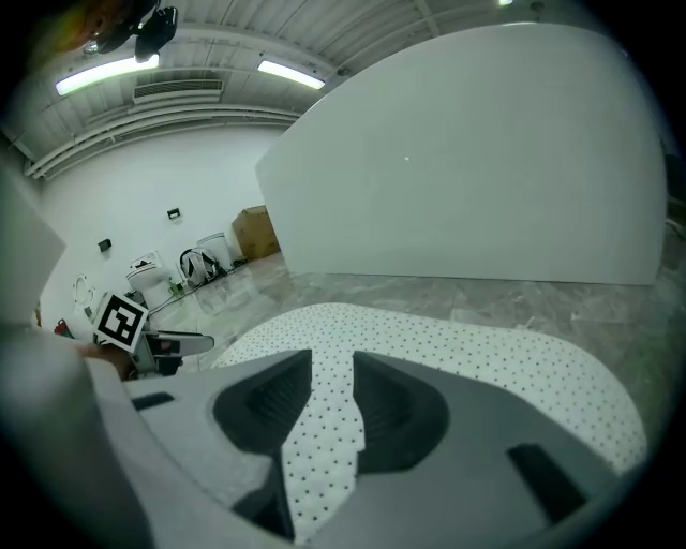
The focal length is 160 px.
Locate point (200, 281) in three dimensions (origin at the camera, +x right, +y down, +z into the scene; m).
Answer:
(-1.345, 0.080, 1.356)

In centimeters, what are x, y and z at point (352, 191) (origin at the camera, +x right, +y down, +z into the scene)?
(4.7, -22.2, 40.9)

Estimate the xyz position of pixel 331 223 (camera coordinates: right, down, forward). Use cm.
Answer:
(-1.0, -16.0, 50.4)

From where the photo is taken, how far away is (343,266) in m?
0.552

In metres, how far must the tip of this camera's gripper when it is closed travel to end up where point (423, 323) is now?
0.202

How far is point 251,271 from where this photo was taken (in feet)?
3.934

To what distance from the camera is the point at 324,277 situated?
59.5cm

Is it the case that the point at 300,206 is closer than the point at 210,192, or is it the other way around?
the point at 300,206

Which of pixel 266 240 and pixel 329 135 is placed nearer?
pixel 329 135

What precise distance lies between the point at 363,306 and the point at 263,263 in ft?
4.361

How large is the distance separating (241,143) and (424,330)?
142.02 inches

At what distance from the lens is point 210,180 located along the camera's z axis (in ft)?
6.412

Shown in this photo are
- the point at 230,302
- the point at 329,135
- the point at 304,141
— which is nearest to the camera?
the point at 329,135

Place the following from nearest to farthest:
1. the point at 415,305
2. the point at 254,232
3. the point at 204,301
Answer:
1. the point at 415,305
2. the point at 204,301
3. the point at 254,232

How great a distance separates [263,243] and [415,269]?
193.1cm

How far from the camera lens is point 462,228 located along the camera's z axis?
280mm

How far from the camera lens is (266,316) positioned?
0.422m

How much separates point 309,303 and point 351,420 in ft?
1.029

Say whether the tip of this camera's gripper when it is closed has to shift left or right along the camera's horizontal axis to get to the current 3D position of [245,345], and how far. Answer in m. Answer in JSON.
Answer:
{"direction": "left", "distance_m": 0.188}

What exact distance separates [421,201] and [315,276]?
45.3 cm

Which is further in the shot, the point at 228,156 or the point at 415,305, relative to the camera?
the point at 228,156

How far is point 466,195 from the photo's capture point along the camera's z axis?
24.8cm

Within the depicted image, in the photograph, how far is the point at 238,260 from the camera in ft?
6.914

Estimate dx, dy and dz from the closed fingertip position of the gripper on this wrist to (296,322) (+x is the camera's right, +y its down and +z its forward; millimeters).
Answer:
(-80, 58, 247)

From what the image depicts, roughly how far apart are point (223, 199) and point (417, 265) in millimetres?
2876

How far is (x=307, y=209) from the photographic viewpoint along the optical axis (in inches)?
21.56

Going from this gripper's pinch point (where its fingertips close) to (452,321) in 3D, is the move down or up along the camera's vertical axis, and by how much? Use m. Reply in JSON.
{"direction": "down", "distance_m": 0.025}
